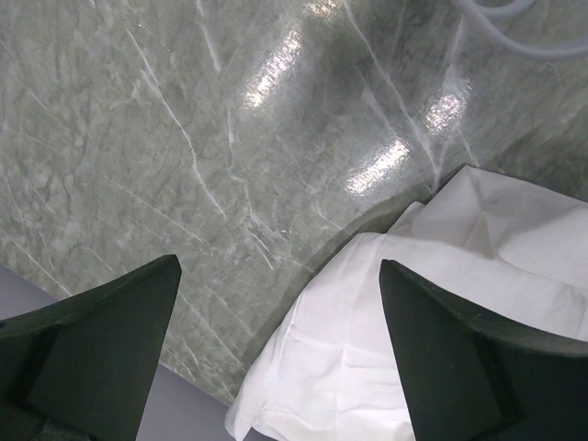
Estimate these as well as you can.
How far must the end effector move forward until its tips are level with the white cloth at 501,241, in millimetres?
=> 28
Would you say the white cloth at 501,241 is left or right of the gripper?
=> right
